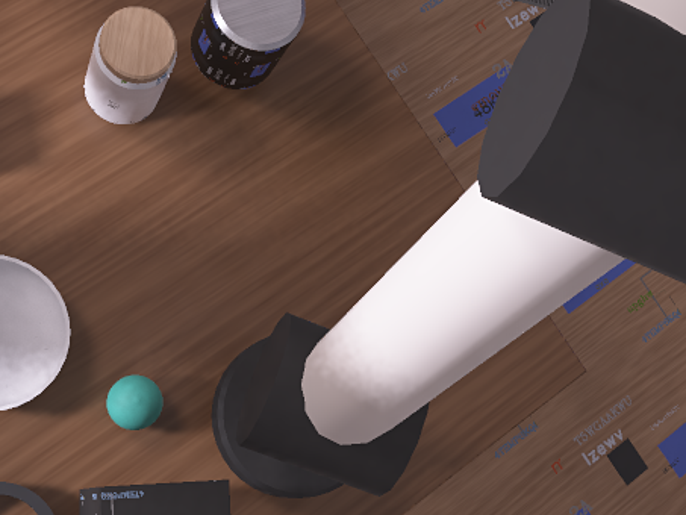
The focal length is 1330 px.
whether the point at (517,252) is farther from the viewer than the can located at (247,23)
Reply YES or NO.
Answer:
NO
The jar located at (129,65) — depth?
Answer:
976 millimetres
Roughly how far is the ball located at (135,402) from the jar located at (129,65) in the actual scene?
Answer:
253 millimetres
